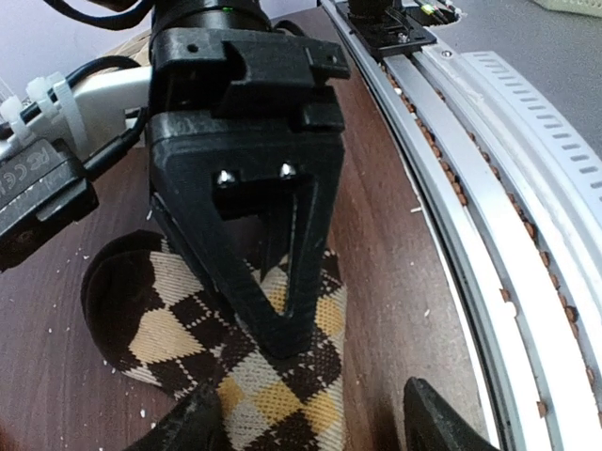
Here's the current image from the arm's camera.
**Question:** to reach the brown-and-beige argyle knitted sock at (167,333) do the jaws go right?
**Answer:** nope

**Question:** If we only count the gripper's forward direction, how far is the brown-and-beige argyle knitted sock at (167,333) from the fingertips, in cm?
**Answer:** 4.7 cm

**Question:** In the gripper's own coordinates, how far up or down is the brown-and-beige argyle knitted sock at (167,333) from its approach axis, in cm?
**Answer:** down by 2.1 cm

